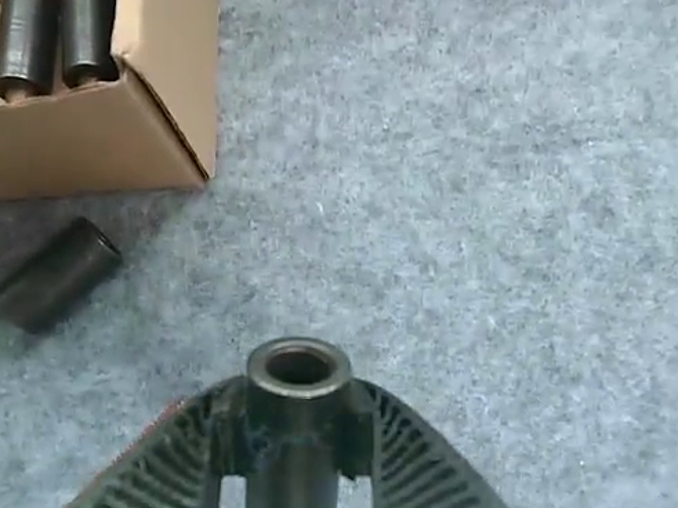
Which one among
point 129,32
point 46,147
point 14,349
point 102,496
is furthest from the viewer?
point 14,349

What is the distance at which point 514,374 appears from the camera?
0.569 feet

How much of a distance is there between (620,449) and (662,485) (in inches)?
0.51

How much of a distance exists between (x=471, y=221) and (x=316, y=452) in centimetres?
10.0

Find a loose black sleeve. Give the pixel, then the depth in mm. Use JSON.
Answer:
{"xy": [55, 275], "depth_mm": 181}

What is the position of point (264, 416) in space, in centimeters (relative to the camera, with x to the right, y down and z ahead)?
(-1.3, 2.8, 10.7)

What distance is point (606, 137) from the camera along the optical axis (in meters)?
0.193

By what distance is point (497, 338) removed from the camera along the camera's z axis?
17.7 centimetres

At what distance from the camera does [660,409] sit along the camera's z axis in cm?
16.8

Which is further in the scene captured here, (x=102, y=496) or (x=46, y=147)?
(x=46, y=147)

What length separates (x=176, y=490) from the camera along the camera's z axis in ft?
0.297

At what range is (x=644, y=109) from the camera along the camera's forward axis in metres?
0.195

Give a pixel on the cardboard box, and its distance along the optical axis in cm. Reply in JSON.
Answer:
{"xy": [55, 137], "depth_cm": 15.9}

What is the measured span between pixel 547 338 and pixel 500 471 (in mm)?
39

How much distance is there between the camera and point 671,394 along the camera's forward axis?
168 mm

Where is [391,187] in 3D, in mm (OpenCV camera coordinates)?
(16, -21, 194)

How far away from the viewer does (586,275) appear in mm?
180

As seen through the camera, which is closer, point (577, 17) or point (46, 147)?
point (46, 147)

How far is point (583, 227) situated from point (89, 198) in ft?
0.497
